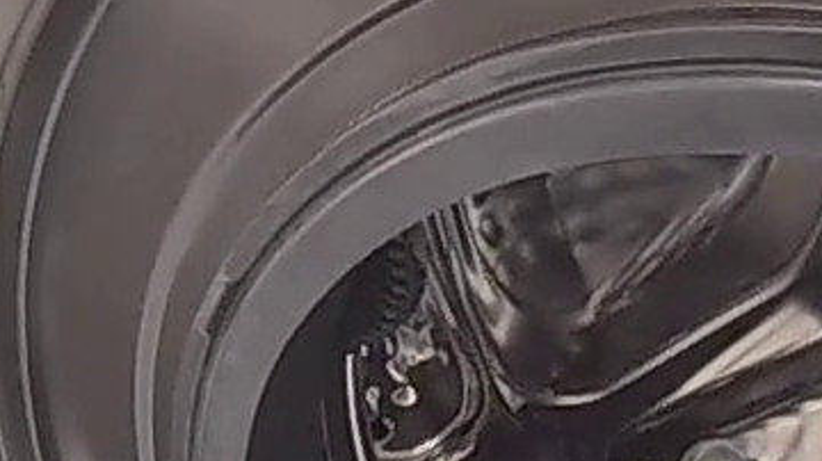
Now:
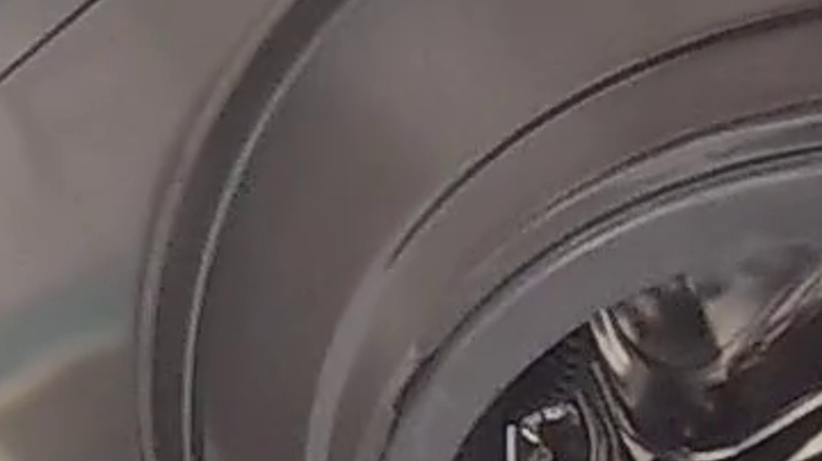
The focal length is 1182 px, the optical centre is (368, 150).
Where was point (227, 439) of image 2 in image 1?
[62, 366]
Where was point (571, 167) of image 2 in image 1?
[367, 92]
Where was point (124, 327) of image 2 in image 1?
out of view
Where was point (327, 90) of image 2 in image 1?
[137, 15]
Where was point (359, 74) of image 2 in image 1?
out of view
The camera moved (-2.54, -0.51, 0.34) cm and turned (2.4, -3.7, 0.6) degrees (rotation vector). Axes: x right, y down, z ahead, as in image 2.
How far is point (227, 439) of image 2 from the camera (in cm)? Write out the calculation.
Same point in image 1: (62, 366)
Lens distortion: too large to triangulate
Depth ~ 32.5 cm
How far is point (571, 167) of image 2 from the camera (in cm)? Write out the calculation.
Same point in image 1: (367, 92)
Lens distortion: small
Without the rotation = (367, 92) rotated by (-2.4, 3.7, -0.6) degrees = (443, 141)
Parallax in x = 443 - 571 = -128 px
Pixels from centre = 443 - 368 = 75 px
Depth = (focal length * move right - pixels from centre * move ahead) / parallax = (1182 * (-2.54) - 75 * 0.34) / (-128) = (-3002.28 - 25.5) / (-128) = -3027.78 / (-128) = 23.7 cm
